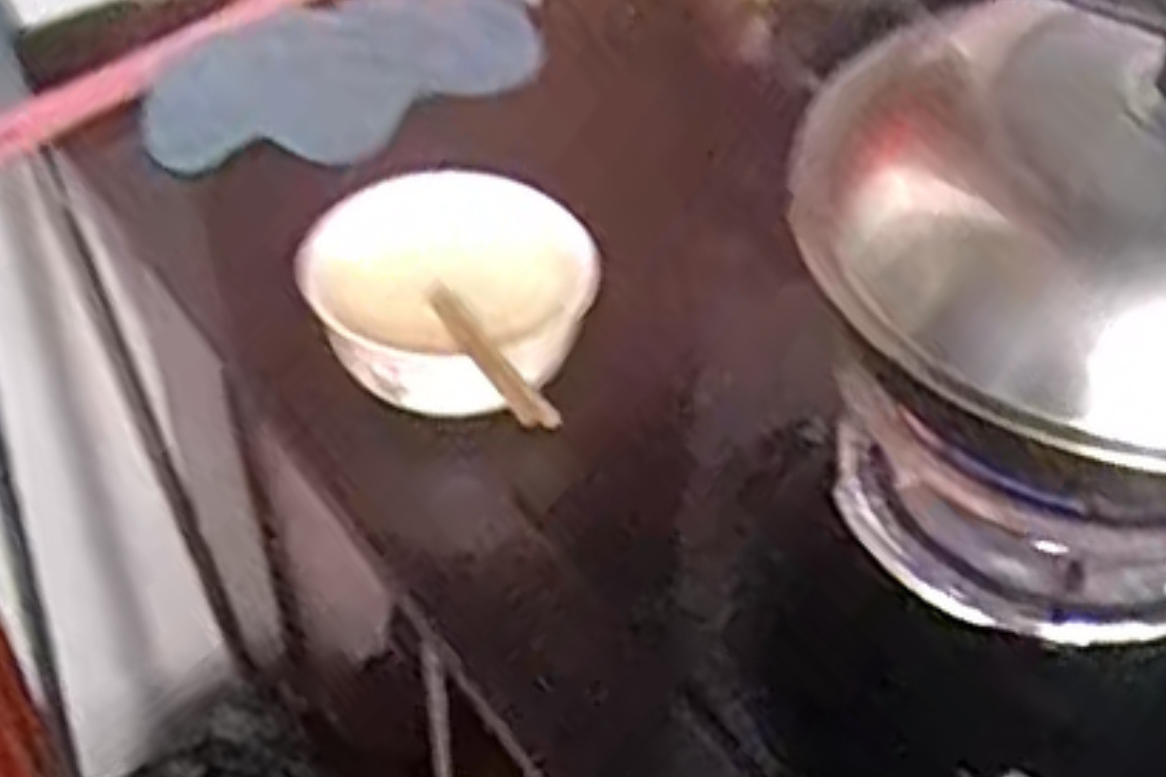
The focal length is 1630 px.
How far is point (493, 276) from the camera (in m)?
0.805
